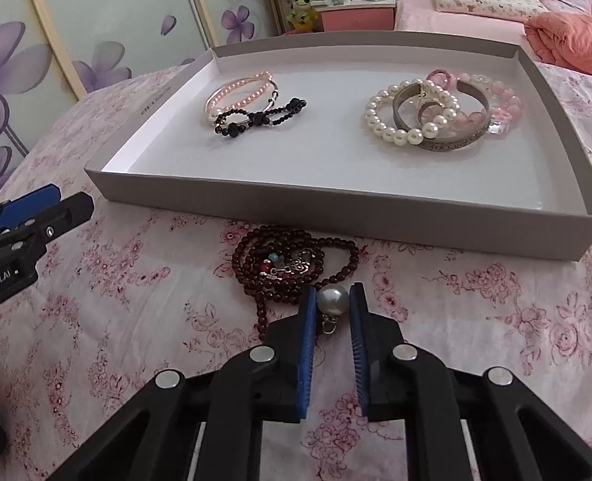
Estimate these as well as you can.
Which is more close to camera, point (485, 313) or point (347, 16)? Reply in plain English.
Point (485, 313) is nearer the lens.
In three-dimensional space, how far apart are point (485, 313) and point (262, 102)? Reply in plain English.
22.9 cm or so.
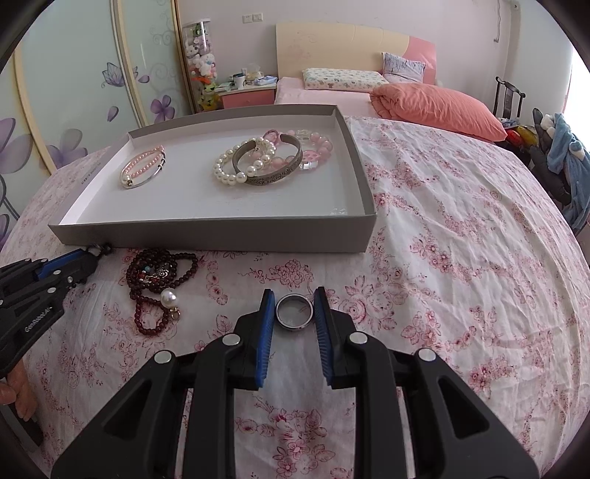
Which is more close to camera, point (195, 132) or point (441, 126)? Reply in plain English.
Point (195, 132) is nearer the lens.
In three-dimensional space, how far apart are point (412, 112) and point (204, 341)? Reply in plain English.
107.8 cm or so.
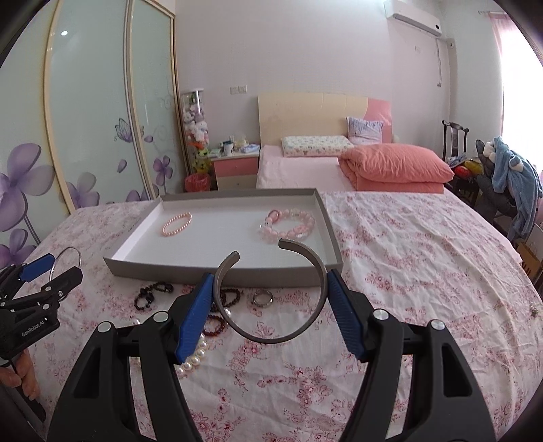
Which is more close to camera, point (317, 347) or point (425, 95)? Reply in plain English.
Point (317, 347) is nearer the lens.
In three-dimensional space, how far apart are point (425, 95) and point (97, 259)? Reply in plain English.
316.8 cm or so.
